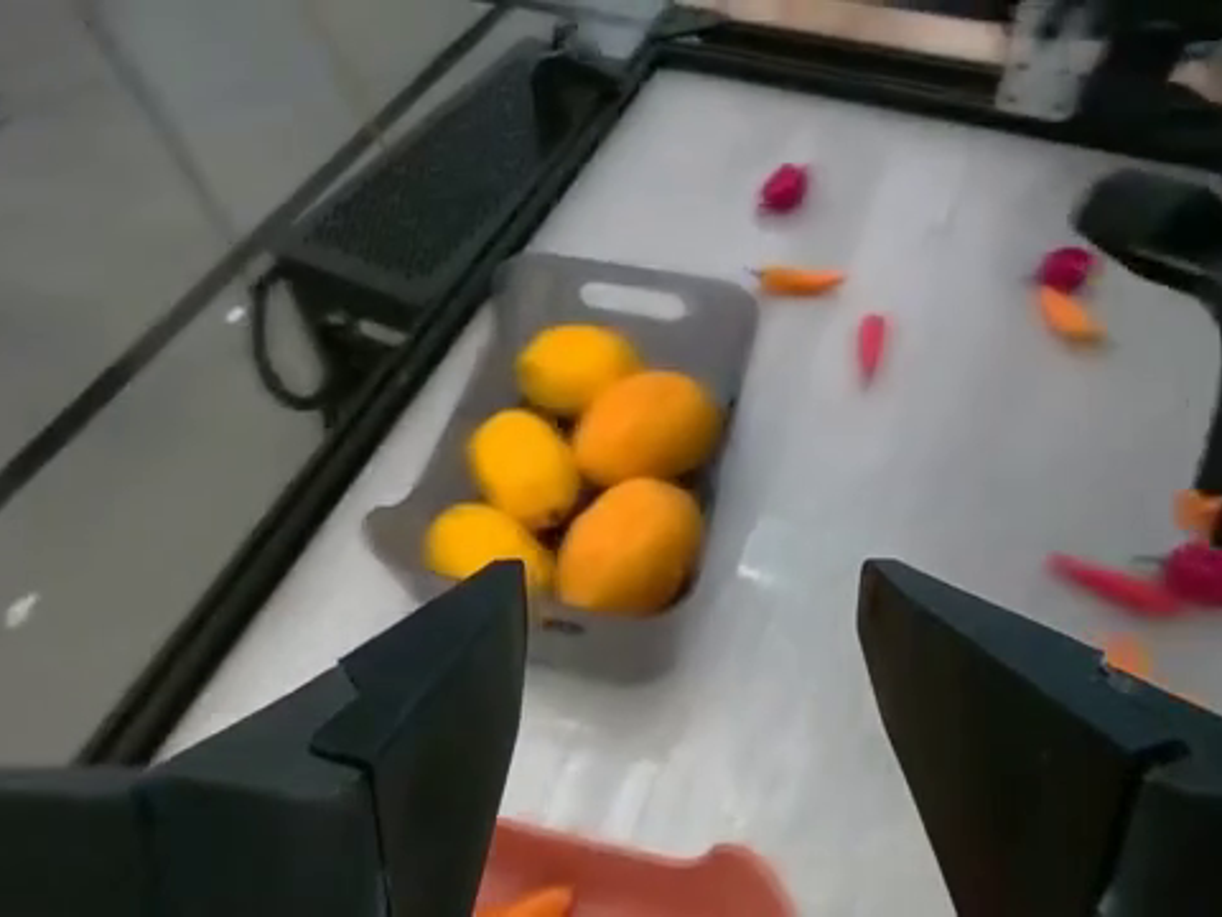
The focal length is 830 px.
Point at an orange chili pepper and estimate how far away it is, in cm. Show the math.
Position in the image: (1073, 322)
Endpoints: (1040, 291), (1092, 343)
Apparent span = sqrt((1092 - 1040)^2 + (343 - 291)^2) = 74 px
Physical span: about 4.5 cm
Distance = focal length * physical span / apparent span = 830 * 4.5 / 74 = 50.5 cm
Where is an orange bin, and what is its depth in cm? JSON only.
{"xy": [632, 882], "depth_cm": 29.8}
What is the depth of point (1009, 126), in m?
0.637
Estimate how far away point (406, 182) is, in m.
1.098
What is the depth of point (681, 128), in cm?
65.1
